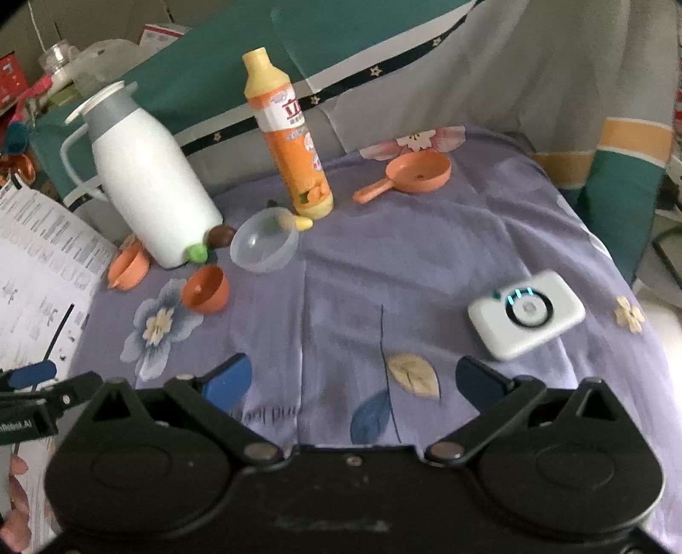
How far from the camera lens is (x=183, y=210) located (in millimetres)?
432

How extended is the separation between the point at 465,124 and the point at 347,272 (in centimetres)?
32.3

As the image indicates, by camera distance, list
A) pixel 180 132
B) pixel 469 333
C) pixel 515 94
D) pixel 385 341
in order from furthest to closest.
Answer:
1. pixel 180 132
2. pixel 515 94
3. pixel 385 341
4. pixel 469 333

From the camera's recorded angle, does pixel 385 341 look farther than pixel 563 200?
No

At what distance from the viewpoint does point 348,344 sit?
285mm

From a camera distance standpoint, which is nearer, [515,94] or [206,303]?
[206,303]

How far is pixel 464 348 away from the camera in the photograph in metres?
0.244

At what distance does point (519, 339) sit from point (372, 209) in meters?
0.255

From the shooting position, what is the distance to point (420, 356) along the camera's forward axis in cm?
25.4

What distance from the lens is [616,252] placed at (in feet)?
1.091

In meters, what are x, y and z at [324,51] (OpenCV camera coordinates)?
(-0.035, -0.285, 0.317)

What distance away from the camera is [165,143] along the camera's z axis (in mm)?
380

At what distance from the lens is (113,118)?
1.011ft

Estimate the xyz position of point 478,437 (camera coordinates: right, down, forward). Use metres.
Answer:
(0.027, 0.033, 0.057)

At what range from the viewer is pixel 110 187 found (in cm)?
35.7

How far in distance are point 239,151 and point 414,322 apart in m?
0.400

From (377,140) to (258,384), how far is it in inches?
15.72

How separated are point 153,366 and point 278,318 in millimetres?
191

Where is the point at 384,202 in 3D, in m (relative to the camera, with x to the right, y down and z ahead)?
(0.042, -0.103, 0.408)

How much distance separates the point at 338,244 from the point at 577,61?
1.454 ft

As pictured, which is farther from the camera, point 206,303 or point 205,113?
point 205,113

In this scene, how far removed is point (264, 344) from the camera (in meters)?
0.315

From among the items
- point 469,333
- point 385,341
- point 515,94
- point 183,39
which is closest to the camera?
point 469,333
